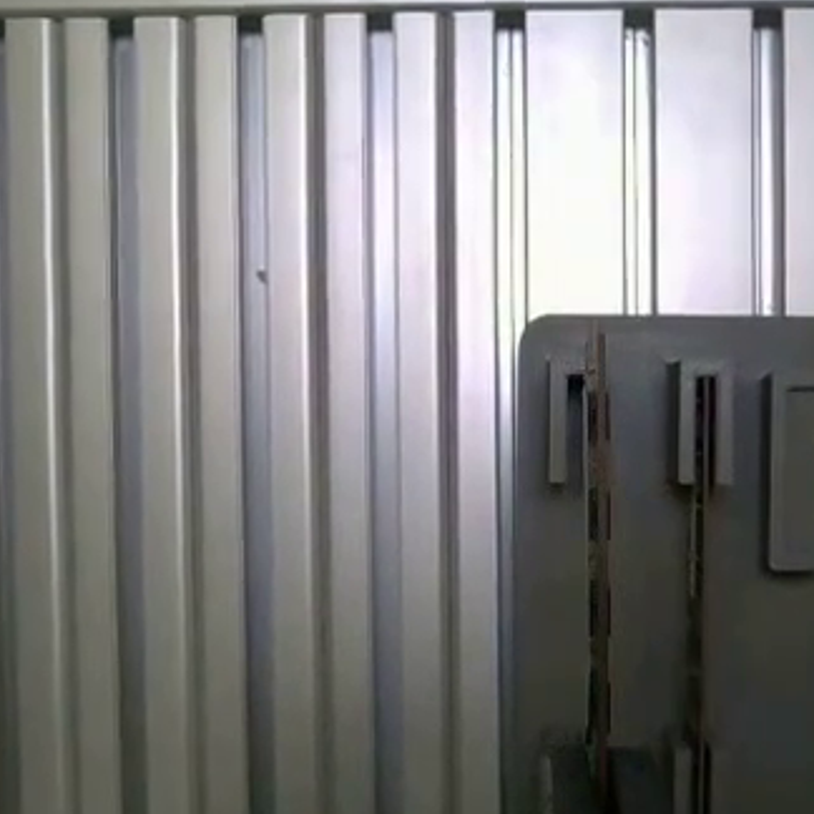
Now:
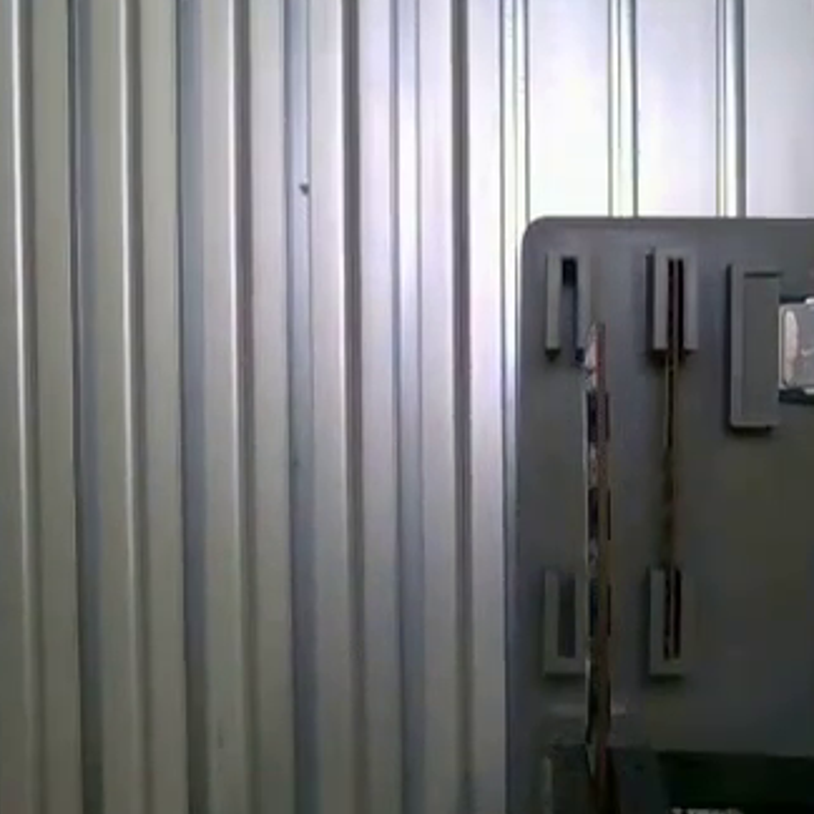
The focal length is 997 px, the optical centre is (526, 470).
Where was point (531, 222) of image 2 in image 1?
[530, 316]
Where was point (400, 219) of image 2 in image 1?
[373, 313]
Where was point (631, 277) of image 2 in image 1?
[650, 389]
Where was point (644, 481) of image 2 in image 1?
[663, 629]
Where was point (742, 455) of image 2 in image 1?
[782, 600]
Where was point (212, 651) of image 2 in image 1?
out of view
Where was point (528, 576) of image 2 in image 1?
[524, 740]
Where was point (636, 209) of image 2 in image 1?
[655, 303]
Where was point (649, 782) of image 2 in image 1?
on the gripper
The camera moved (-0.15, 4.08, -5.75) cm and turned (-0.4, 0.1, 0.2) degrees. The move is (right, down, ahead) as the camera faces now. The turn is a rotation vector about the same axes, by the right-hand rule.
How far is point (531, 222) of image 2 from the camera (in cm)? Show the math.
Match in image 1: (530, 316)
Lens distortion: small
Corrected for the turn = (530, 316) rotated by (0.4, -0.1, -0.2) degrees = (528, 309)
Shift in y = 309 − 222 = 87 px
Pixels from centre = 309 − 470 = -161 px
Depth = (focal length × move down − pixels from centre × move ahead) ÷ shift = (997 × 4.08 − (-161) × (-5.75)) ÷ 87 = (4067.76 − 925.75) ÷ 87 = 3142.01 ÷ 87 = 36.1 cm
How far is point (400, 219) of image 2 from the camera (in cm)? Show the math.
Match in image 1: (373, 313)
Lens distortion: small
Corrected for the turn = (373, 313) rotated by (0.4, -0.1, -0.2) degrees = (370, 306)
Shift in y = 306 − 219 = 87 px
Pixels from centre = 306 − 470 = -164 px
Depth = (focal length × move down − pixels from centre × move ahead) ÷ shift = (997 × 4.08 − (-164) × (-5.75)) ÷ 87 = (4067.76 − 943) ÷ 87 = 3124.76 ÷ 87 = 35.9 cm
